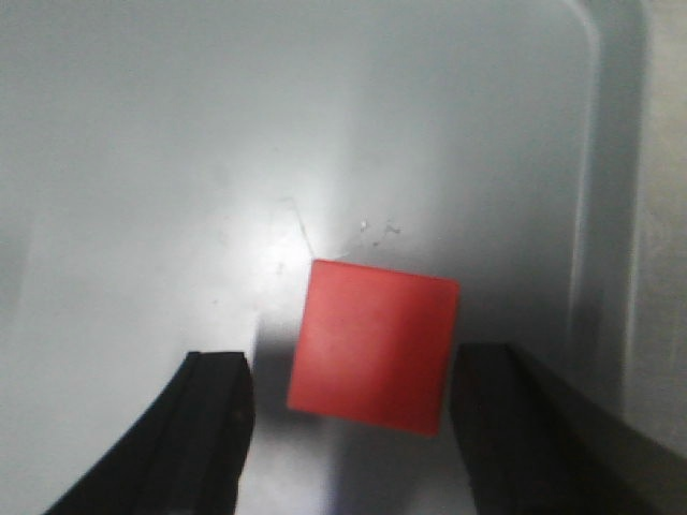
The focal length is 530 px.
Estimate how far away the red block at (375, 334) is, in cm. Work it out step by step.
Actual span ~ 3.4 cm
Edges: (361, 421), (386, 269)
Span in the image = sqrt((386 - 361)**2 + (421 - 269)**2) = 154 px
Depth = focal length * actual span / span in the image = 530 * 3.4 / 154 = 11.7 cm
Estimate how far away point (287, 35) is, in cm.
16.8
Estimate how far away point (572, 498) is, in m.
0.073
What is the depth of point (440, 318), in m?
0.121
